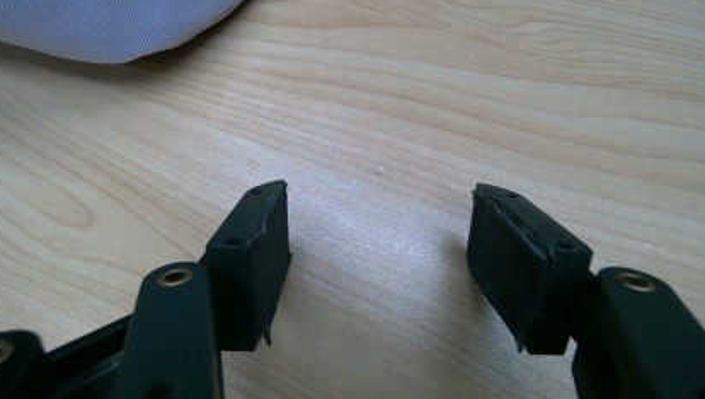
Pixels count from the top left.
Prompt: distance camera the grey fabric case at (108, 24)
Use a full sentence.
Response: The camera is separated from the grey fabric case at (108, 24) by 4.6 inches.

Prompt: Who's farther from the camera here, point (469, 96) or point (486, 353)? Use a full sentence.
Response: Between point (486, 353) and point (469, 96), the one that lies farther from the camera is point (469, 96).

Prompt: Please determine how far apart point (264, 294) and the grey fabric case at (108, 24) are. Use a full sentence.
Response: The actual distance between point (264, 294) and the grey fabric case at (108, 24) is close to 4.2 inches.

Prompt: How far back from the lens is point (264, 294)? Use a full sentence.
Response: Looking through the camera, point (264, 294) is about 2.7 inches away.

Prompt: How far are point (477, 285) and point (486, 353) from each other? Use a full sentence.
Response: Measured in 3D, the distance from point (477, 285) to point (486, 353) is 0.7 inches.

